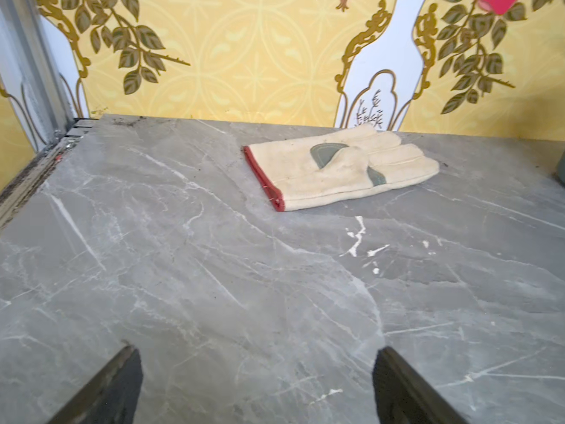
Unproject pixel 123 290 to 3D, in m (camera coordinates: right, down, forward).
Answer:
(-0.132, 0.061, 0.225)

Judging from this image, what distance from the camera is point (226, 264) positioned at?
259mm

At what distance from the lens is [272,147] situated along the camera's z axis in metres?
0.40

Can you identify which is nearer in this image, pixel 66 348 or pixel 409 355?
pixel 66 348

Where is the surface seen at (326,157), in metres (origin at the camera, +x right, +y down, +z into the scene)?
(0.059, -0.072, 0.404)

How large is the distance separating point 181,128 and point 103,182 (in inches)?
6.12

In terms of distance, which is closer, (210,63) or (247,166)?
(247,166)

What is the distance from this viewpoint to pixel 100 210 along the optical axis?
282 millimetres

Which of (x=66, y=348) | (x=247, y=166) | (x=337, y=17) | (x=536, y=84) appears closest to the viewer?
(x=66, y=348)

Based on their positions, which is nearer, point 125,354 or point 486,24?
point 125,354

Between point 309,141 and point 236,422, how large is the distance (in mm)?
341

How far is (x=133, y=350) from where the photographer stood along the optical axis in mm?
89

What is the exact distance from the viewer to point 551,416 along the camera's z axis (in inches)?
8.44

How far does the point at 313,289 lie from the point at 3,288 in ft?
0.84

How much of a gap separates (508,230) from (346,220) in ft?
0.60

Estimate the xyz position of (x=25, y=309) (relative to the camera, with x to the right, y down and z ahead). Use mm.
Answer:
(-197, 70, 201)

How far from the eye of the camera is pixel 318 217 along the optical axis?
1.062 feet

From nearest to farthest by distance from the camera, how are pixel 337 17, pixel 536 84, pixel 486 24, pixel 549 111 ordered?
pixel 337 17, pixel 486 24, pixel 536 84, pixel 549 111

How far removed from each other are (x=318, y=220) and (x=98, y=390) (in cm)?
26.7

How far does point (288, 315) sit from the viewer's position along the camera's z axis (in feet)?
0.77

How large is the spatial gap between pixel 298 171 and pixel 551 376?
27.2 cm

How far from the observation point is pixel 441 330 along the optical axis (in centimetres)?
24.8

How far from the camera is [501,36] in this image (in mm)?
476
